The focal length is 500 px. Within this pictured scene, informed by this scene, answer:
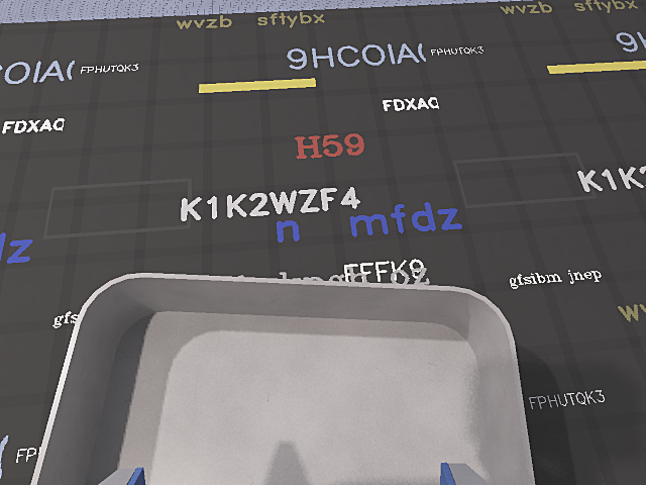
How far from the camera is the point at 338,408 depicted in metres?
0.23

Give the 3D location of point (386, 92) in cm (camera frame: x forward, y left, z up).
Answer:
(32.9, -4.1, 9.8)

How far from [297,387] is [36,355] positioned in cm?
12.7

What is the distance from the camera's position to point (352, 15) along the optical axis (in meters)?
0.36

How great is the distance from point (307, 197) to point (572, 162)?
0.16m

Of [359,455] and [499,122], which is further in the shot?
[499,122]

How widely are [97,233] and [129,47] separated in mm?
144

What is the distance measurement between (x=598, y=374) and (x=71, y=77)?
355 mm

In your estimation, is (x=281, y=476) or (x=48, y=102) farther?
(x=48, y=102)

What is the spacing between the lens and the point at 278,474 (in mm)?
219

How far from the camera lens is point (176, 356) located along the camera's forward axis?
0.793 ft

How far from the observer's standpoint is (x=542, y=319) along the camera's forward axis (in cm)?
25.9

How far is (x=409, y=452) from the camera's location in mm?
225

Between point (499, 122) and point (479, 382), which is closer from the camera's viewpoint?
point (479, 382)

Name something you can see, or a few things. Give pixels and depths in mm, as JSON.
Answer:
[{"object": "tray", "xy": [286, 385], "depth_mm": 237}]

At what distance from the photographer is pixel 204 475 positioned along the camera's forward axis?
0.22 m

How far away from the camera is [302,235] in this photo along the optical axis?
0.910 ft

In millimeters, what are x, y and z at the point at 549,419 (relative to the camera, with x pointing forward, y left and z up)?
(236, -106, -83)
